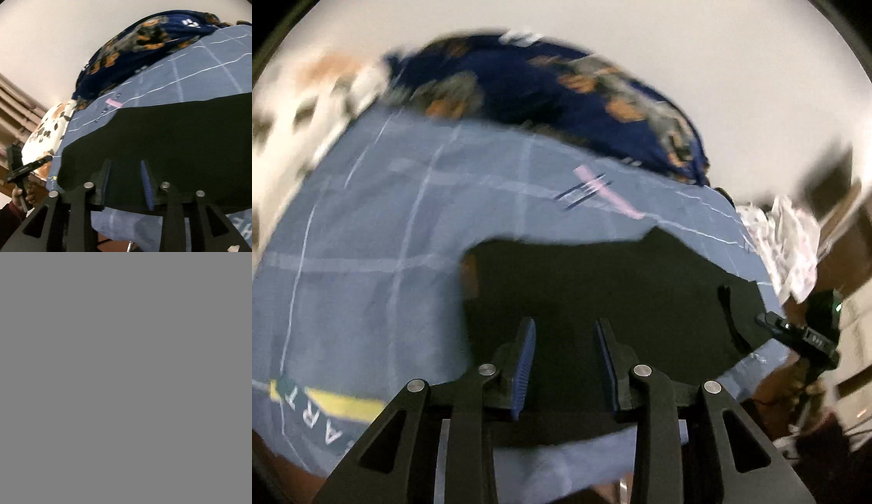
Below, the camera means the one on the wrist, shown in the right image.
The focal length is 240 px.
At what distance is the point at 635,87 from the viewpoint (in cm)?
43.4

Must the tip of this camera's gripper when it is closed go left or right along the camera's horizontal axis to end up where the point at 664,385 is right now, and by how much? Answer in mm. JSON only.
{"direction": "right", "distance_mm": 33}

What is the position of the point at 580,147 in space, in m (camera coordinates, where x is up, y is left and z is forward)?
(0.218, -0.033, 0.416)

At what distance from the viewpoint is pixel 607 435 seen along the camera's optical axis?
0.170m

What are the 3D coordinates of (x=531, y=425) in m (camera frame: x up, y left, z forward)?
(-0.128, 0.024, 0.156)

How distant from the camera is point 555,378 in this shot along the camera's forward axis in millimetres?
180

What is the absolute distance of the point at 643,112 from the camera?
1.322 ft

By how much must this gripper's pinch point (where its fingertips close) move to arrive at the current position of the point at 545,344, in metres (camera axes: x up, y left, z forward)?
(-0.032, 0.014, 0.060)

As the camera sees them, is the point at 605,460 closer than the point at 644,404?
No

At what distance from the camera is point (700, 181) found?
61.7 cm

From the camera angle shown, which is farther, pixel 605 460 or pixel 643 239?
pixel 643 239

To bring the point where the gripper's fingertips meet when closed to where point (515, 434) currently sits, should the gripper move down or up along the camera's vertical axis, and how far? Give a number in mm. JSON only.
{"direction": "down", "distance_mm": 98}

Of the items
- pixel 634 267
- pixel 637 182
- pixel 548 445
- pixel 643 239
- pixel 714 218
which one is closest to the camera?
pixel 548 445

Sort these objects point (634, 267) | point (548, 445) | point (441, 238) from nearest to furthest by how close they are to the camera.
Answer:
point (548, 445), point (441, 238), point (634, 267)

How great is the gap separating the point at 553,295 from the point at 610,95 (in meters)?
0.400

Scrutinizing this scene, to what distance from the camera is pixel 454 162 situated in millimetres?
271

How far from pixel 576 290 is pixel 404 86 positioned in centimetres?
49.1

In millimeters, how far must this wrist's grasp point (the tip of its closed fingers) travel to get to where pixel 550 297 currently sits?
85

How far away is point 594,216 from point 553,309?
168mm

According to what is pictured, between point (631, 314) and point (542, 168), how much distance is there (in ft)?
0.792

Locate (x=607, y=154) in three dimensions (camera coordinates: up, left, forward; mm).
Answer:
(217, -89, 441)

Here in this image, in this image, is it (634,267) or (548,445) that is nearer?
(548,445)

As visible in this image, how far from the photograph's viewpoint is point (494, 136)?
325mm

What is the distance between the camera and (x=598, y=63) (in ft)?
1.294

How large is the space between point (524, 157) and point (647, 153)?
27.6 centimetres

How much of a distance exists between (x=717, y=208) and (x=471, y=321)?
743mm

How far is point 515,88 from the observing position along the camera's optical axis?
312mm
